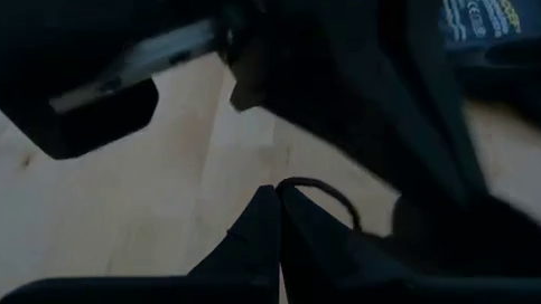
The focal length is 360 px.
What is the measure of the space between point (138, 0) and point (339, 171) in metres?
0.171

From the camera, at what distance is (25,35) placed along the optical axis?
0.060 m

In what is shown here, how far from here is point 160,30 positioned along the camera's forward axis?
0.092 metres

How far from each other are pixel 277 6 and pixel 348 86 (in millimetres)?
29

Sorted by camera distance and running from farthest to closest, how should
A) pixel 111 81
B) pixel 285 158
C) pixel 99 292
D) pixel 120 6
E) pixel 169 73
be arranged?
pixel 169 73 → pixel 285 158 → pixel 111 81 → pixel 120 6 → pixel 99 292

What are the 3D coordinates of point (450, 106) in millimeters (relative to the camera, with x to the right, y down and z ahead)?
(48, -12, 101)

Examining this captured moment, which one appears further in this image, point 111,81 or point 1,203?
point 1,203

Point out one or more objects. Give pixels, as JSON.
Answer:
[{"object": "cord", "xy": [334, 190]}]

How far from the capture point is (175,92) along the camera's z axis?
27.5 centimetres

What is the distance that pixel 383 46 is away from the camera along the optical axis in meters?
0.099

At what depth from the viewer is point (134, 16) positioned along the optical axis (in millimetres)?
67

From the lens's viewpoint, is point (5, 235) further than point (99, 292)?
Yes

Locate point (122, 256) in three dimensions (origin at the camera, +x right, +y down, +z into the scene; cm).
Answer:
(-8.4, 5.9, 20.1)

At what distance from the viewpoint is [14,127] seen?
0.898 ft

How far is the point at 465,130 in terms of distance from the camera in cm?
10.2

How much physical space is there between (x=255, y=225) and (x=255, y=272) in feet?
0.064

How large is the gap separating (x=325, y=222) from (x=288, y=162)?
0.481ft

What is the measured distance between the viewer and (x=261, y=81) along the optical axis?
4.36 inches
